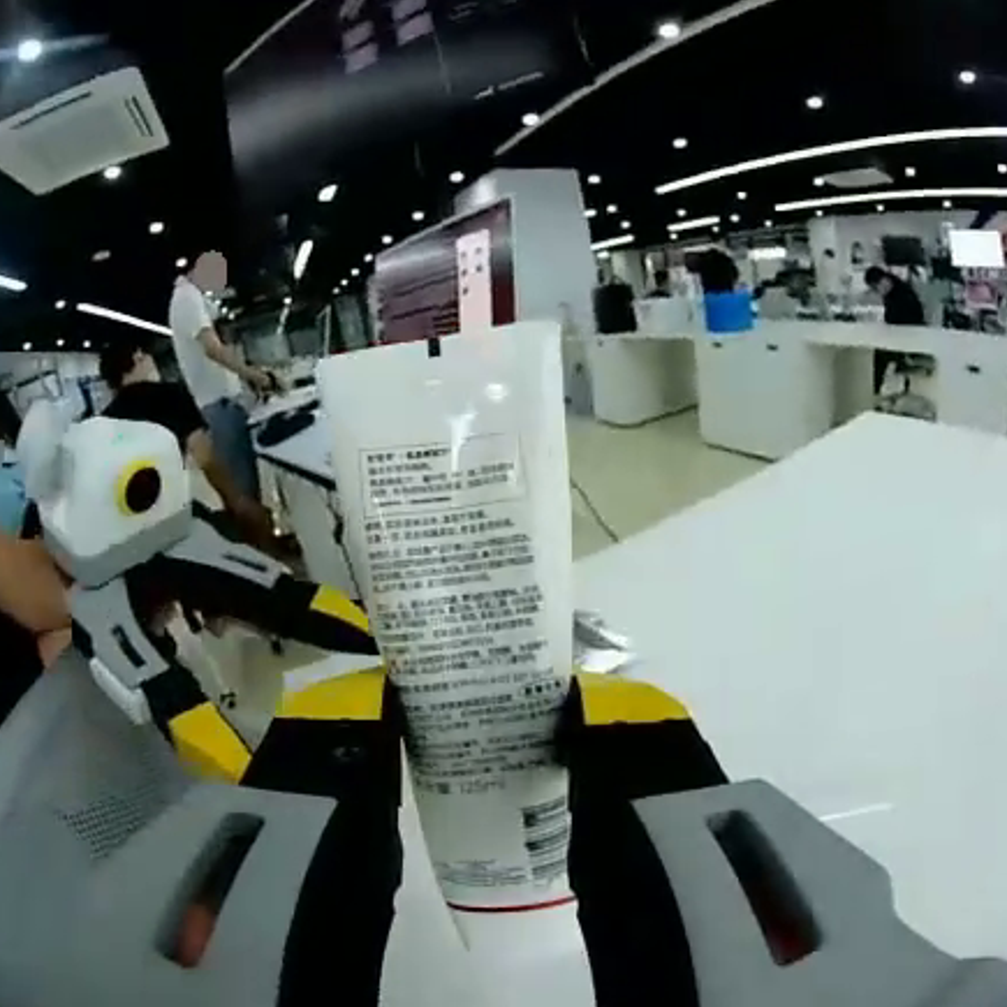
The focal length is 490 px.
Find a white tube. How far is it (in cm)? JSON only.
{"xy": [445, 429], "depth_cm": 8.6}
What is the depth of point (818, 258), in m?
4.424
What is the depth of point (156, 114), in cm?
157.5
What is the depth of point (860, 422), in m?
0.783
